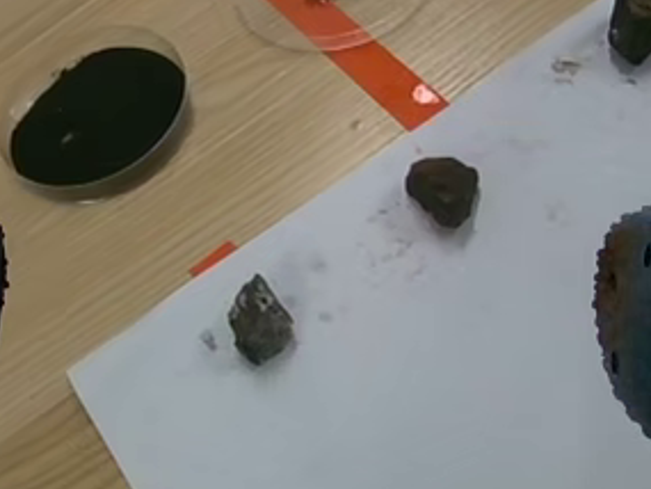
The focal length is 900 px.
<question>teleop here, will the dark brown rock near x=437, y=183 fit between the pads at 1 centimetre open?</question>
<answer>No</answer>
